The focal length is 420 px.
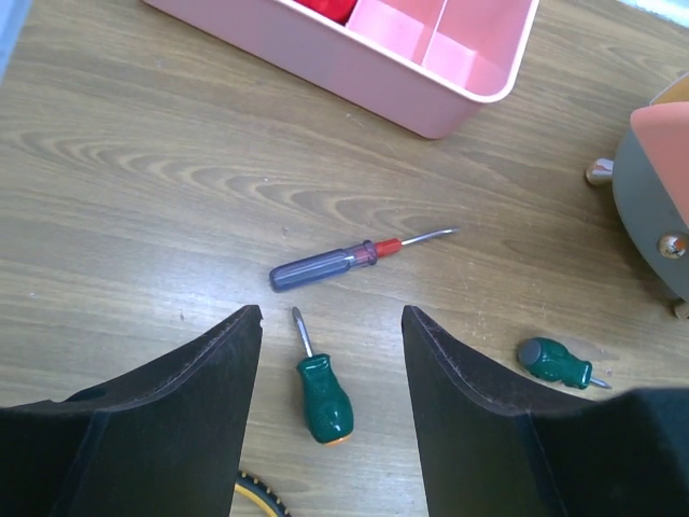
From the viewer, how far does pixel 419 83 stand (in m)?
0.294

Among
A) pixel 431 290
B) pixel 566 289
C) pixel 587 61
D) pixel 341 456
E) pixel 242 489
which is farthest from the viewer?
pixel 587 61

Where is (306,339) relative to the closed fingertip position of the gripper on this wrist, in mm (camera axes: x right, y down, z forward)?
(-23, 36, 157)

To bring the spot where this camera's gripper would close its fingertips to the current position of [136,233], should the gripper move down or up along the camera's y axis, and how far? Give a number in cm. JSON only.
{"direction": "up", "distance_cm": 4.1}

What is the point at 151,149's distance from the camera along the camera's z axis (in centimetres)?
31.5

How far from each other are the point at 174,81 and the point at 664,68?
0.504 meters

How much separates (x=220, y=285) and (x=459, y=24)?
0.306 meters

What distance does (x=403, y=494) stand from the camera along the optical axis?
0.315m

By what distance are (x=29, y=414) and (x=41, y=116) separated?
0.342 meters

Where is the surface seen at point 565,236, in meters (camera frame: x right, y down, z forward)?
(0.203, -0.025, 0.388)

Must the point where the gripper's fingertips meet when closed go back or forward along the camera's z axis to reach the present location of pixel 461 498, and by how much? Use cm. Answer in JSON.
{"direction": "back", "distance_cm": 7.3}

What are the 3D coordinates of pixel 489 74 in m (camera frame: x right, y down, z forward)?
(0.117, -0.155, 0.344)

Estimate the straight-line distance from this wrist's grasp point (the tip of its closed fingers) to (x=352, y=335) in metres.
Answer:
0.182

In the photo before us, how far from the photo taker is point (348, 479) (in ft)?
1.011

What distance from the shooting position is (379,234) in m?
0.346

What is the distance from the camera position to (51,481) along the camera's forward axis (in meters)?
0.052

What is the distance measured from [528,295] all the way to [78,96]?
1.293ft

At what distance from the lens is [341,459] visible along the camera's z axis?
0.310m

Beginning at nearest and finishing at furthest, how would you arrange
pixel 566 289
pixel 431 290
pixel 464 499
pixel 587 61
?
pixel 464 499 → pixel 431 290 → pixel 566 289 → pixel 587 61

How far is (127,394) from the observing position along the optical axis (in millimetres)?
75

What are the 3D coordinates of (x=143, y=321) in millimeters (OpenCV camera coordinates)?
(-143, 41, 294)

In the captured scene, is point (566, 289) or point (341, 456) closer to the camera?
point (341, 456)

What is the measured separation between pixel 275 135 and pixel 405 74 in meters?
0.113

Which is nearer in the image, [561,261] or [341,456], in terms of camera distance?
[341,456]

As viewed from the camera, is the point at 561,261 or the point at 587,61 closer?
the point at 561,261

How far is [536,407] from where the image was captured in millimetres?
65

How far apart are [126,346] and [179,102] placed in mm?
187
